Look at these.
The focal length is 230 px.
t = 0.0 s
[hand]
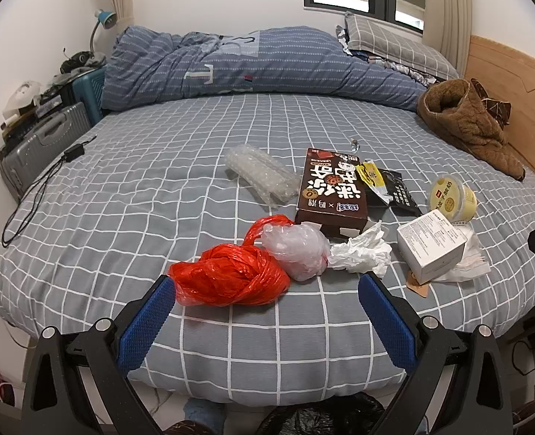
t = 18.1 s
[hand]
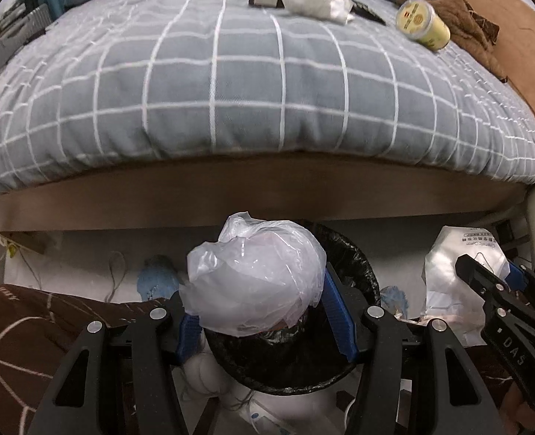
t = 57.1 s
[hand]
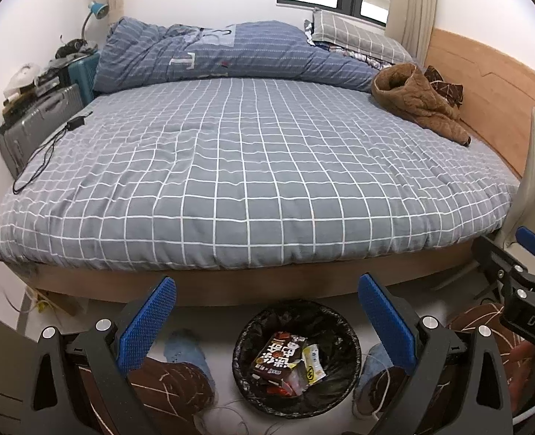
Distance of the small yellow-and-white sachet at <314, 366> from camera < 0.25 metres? No
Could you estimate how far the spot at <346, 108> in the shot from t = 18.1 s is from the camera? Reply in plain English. Close to 0.147 metres.
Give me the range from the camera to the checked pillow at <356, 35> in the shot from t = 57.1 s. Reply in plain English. Close to 0.859 metres.
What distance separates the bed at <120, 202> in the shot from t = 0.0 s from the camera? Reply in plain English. Estimated at 0.337 metres.
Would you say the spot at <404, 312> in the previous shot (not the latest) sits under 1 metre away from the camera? Yes
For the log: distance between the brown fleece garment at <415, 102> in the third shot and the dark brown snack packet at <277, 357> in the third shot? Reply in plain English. About 0.987 metres.
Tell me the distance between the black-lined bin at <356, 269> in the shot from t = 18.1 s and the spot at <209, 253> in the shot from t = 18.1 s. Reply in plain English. About 0.325 metres, straight-line.
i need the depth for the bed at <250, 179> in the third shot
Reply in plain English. 0.371 metres from the camera.
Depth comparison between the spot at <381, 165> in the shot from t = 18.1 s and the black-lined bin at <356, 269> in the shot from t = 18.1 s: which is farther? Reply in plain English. That's the black-lined bin at <356, 269> in the shot from t = 18.1 s.
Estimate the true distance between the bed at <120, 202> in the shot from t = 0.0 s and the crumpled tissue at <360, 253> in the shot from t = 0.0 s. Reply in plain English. Around 0.379 metres, point to point.
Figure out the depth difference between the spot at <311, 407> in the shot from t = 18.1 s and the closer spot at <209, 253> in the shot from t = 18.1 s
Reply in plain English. Roughly 0.353 metres farther from the camera.
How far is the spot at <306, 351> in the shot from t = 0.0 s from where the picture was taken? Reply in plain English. Roughly 0.192 metres.
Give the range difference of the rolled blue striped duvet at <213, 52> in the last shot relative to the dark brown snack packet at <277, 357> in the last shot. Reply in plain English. Around 0.329 metres deeper.
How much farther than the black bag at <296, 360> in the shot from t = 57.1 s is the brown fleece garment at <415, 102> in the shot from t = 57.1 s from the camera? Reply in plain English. I'd say 0.194 metres.
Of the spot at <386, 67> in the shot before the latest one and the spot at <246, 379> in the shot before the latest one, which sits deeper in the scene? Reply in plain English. Looks like the spot at <246, 379> in the shot before the latest one.
